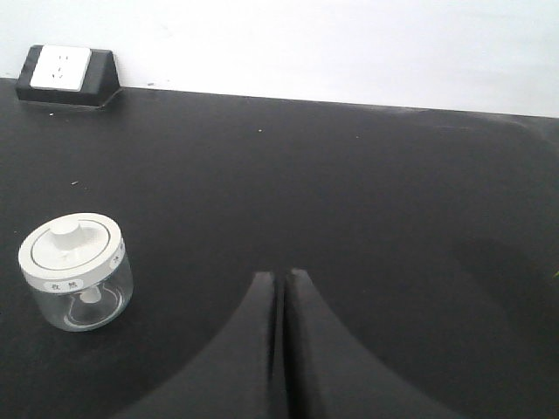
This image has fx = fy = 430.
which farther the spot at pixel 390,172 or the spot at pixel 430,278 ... The spot at pixel 390,172.
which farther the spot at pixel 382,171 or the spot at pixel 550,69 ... The spot at pixel 550,69.
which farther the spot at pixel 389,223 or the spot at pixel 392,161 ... The spot at pixel 392,161.
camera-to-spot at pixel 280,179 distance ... 59.1 centimetres.
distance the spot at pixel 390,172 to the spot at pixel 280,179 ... 15.9 centimetres.
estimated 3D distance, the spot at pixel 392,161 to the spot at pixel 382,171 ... 3.4 centimetres.
